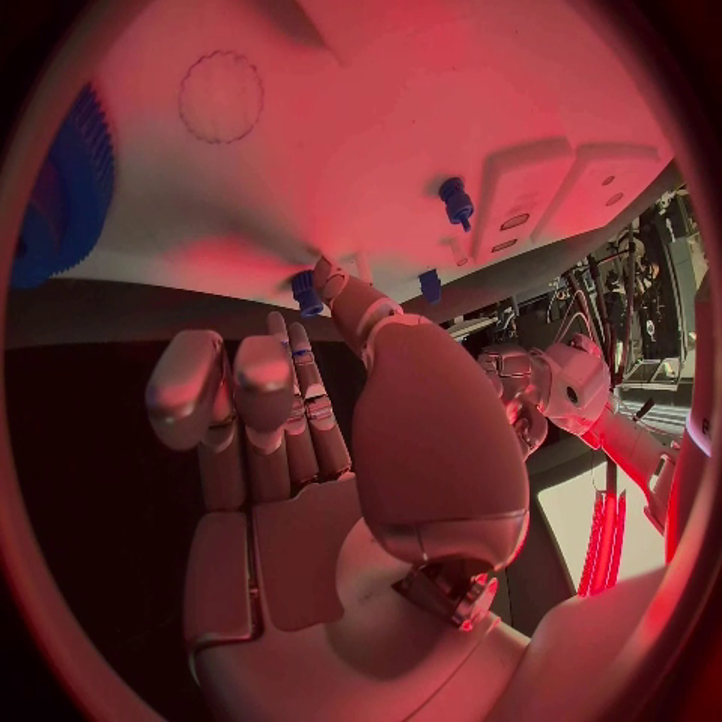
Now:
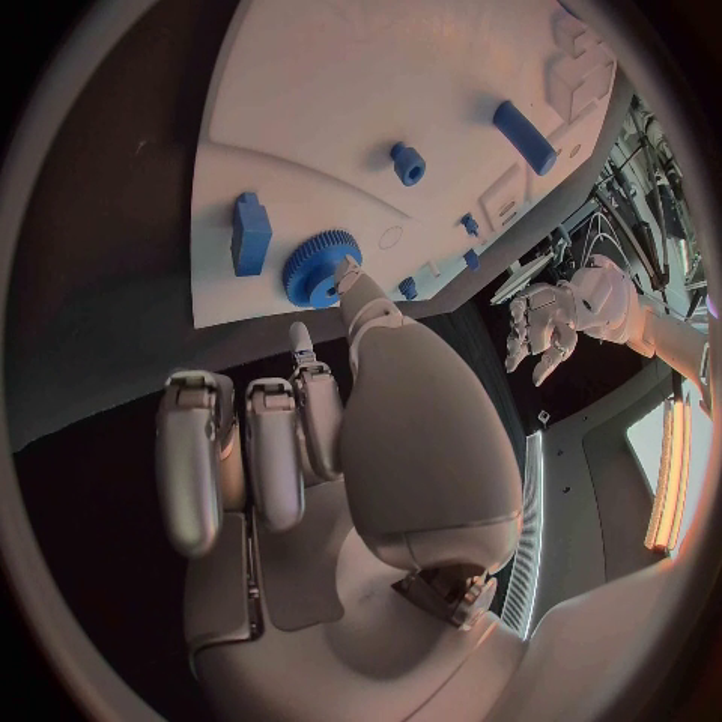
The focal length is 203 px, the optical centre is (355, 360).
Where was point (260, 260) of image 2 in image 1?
moved
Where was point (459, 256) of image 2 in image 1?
[415, 277]
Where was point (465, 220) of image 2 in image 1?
[451, 189]
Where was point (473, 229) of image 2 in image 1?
[463, 211]
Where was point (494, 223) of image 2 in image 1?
[486, 236]
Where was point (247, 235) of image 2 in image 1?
moved
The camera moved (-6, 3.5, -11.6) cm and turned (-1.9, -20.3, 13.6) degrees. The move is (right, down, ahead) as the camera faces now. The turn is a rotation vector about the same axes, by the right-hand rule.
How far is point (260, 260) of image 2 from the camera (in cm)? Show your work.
Same point in image 1: it moved, so can't triangulate
Estimated depth ~ 7.8 cm
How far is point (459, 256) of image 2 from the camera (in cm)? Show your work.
Same point in image 1: (415, 277)
Lens distortion: too large to triangulate
Estimated depth ~ 26.5 cm
